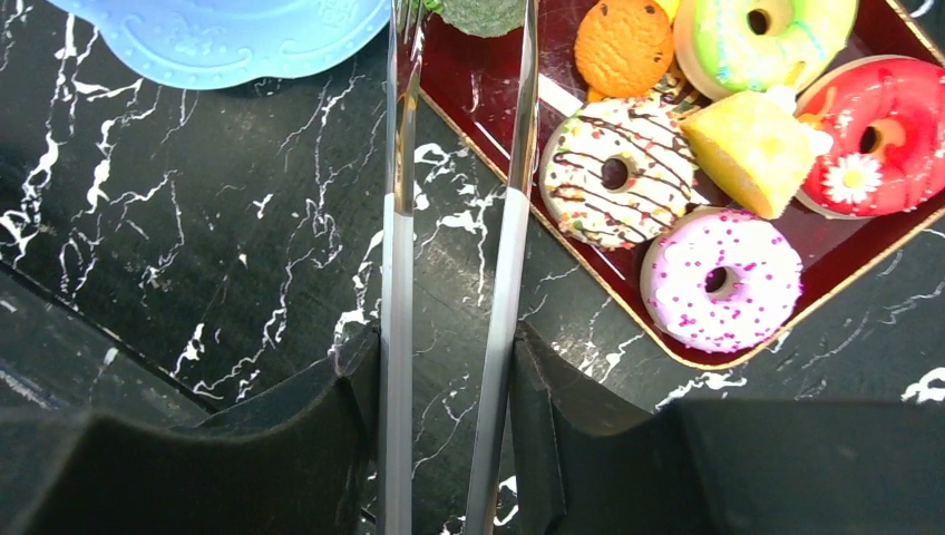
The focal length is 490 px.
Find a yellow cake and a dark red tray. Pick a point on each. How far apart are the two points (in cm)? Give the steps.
Yellow cake: at (752, 151), depth ≈ 18.4 cm
Dark red tray: at (492, 94), depth ≈ 24.4 cm
Difference across the image ≈ 10.7 cm
Depth difference = 24.4 - 18.4 = 6.0 cm
Distance = √(difference across the image² + depth difference²) = √(10.7² + 6.0²) = 12.3 cm
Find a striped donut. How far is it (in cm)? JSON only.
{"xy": [614, 172], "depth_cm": 23.7}
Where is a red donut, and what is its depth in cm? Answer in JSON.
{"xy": [870, 134], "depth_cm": 21.8}
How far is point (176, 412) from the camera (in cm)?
31.4
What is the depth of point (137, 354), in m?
0.308
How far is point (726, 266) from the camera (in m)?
0.226
